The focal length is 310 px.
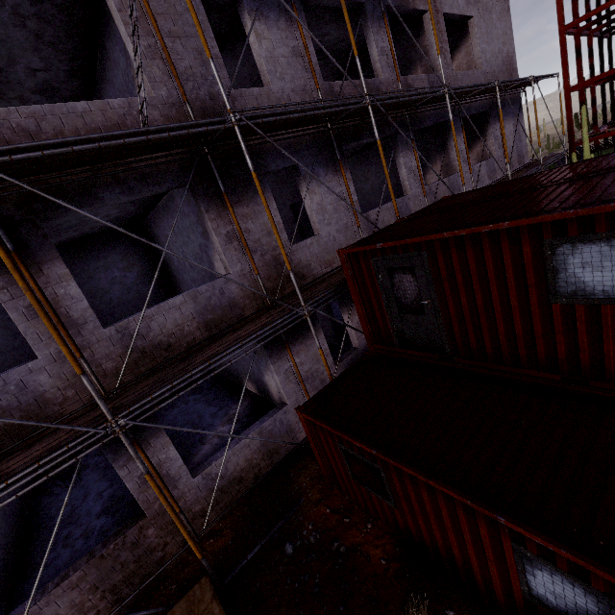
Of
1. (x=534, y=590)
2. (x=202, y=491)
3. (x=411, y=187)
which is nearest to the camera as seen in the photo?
(x=534, y=590)

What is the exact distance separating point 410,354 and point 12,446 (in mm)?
7538

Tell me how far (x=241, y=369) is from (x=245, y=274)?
5450mm

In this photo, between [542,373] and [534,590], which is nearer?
[534,590]

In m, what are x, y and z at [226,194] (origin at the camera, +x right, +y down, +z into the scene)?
(-1.90, -2.64, 7.19)

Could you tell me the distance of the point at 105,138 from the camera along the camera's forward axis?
4727 mm

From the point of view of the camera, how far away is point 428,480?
404cm

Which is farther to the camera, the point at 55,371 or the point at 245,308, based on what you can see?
the point at 245,308

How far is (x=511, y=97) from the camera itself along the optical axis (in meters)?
16.9

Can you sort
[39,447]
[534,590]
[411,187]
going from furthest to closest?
[411,187]
[39,447]
[534,590]

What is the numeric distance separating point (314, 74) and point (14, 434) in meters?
10.7

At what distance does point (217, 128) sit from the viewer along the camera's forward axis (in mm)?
5535

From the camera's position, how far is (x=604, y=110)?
3034 centimetres

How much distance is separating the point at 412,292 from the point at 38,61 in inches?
444

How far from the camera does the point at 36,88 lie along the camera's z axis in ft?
29.9

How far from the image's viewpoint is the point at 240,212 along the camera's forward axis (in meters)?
7.70

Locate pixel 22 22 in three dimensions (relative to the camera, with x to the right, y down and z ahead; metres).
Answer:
(-6.40, -6.40, 6.90)

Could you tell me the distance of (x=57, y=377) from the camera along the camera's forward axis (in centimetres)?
566

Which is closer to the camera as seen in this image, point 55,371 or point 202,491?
point 55,371

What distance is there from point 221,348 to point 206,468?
11.0 feet

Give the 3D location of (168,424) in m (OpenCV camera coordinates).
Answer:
(-5.51, 4.64, 12.21)

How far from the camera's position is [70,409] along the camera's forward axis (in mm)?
5793

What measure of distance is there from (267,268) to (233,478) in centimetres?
544
